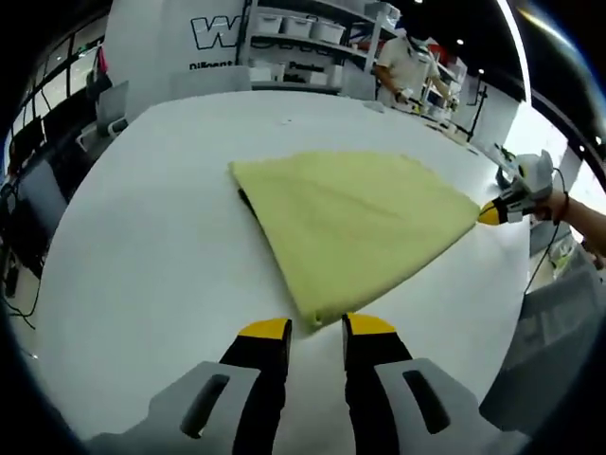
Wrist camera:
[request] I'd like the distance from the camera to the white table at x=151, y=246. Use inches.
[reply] approximately 5.8 in
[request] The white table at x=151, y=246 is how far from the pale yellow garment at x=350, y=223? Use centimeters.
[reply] approximately 20.3 cm
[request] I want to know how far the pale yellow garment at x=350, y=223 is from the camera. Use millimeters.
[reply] approximately 209 mm
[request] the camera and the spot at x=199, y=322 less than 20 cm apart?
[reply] yes
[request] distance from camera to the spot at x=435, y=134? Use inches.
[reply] approximately 34.2 in
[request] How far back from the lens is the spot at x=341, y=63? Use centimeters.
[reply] approximately 219.7 cm
